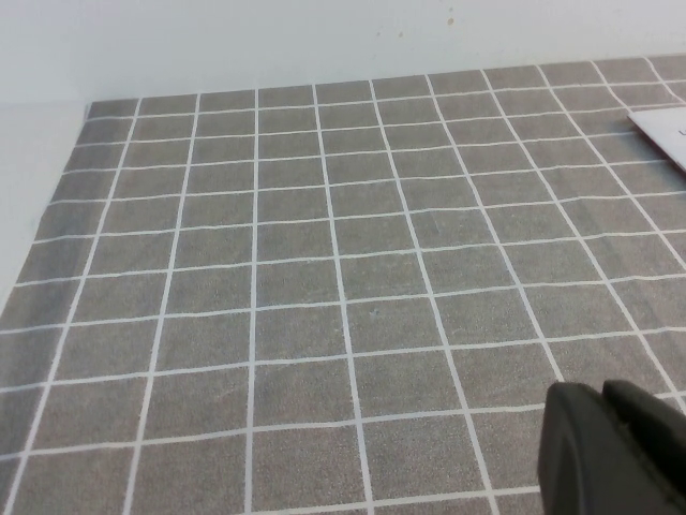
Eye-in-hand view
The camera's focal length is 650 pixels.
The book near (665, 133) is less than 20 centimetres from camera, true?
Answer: no
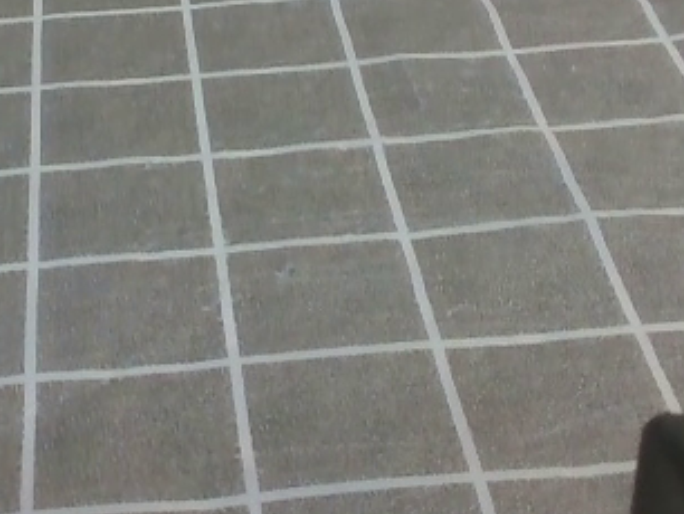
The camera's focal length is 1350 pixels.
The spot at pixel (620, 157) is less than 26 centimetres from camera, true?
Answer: no
